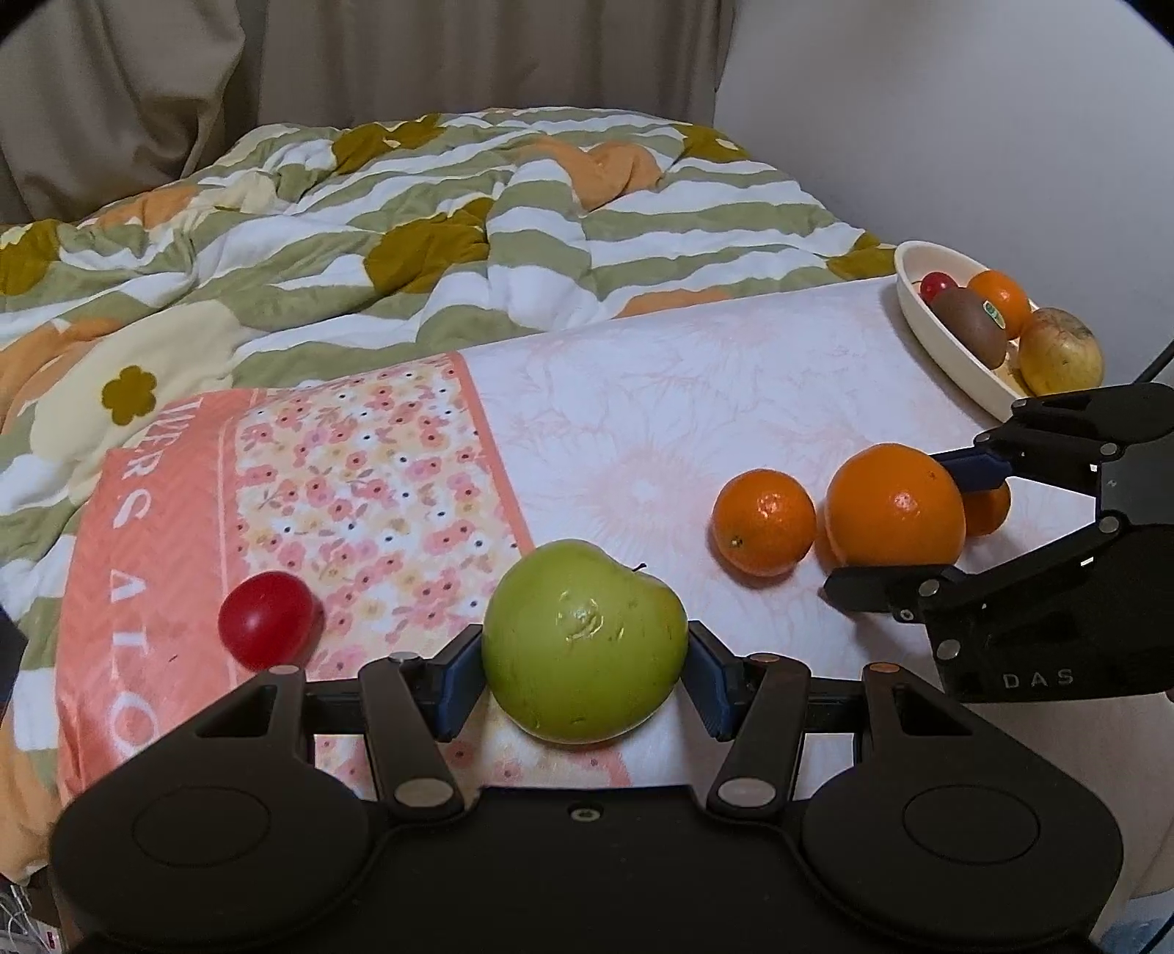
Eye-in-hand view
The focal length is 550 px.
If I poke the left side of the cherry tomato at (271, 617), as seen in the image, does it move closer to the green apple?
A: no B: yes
B
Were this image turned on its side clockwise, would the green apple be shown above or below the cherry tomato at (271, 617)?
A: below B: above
A
